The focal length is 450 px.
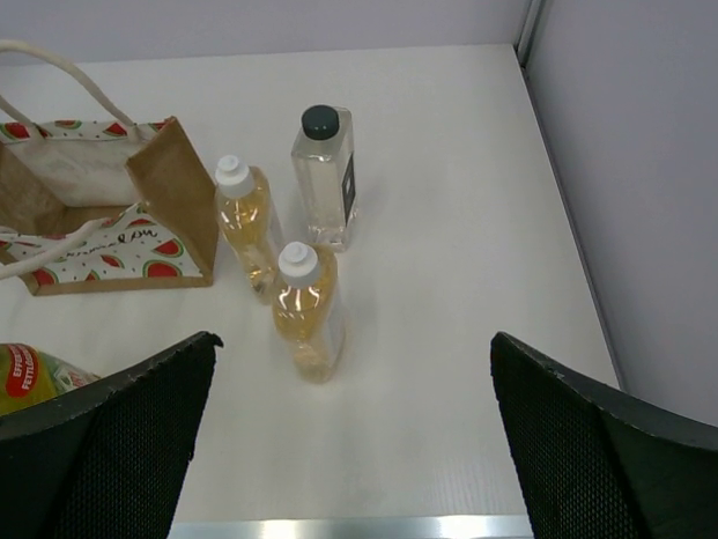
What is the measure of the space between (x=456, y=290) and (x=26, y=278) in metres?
0.507

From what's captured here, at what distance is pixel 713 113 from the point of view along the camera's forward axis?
0.370 m

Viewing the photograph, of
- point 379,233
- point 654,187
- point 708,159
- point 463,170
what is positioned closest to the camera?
point 708,159

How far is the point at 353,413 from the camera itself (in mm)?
465

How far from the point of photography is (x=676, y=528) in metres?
0.063

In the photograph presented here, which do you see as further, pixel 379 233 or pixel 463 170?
pixel 463 170

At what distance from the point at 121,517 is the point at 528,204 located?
23.05 inches

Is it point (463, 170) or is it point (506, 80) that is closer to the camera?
point (463, 170)

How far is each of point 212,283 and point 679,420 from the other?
0.524 m

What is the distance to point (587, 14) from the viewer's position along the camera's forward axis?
56.2 centimetres

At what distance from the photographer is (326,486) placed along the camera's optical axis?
1.412 ft

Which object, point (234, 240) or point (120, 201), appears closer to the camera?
point (234, 240)

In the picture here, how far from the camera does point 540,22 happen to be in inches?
27.70

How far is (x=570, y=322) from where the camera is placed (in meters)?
0.506

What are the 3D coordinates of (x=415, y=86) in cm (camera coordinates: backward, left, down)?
(-71.9, -9.0, -29.1)

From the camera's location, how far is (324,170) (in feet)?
1.431

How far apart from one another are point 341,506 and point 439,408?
0.134 metres

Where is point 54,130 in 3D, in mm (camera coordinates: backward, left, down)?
(-482, 325, -149)

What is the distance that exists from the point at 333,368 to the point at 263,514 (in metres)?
0.151

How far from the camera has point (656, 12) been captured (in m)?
0.437

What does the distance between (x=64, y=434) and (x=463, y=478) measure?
1.388 ft

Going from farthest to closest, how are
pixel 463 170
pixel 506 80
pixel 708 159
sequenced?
pixel 506 80 > pixel 463 170 > pixel 708 159

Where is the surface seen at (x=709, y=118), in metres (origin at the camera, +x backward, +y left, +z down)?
(-0.375, -0.293, -0.126)
